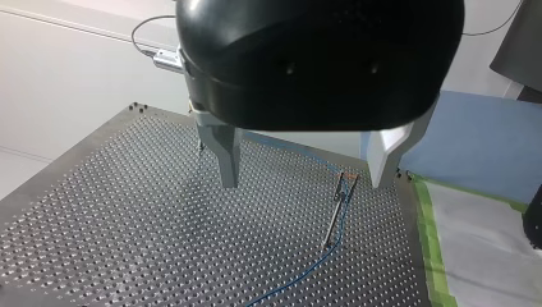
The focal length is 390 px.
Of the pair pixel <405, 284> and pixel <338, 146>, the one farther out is pixel <338, 146>.
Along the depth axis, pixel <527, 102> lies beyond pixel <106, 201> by 0.7 m.
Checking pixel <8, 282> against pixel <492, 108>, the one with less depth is pixel <8, 282>.
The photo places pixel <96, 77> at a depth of 1.6 m.
